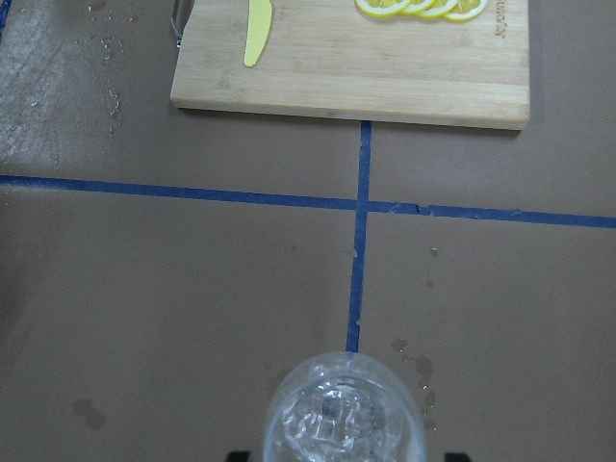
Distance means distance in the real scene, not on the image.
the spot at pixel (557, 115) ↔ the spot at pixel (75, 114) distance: 18.2 inches.
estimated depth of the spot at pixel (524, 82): 15.7 inches.
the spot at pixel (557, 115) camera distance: 16.1 inches.
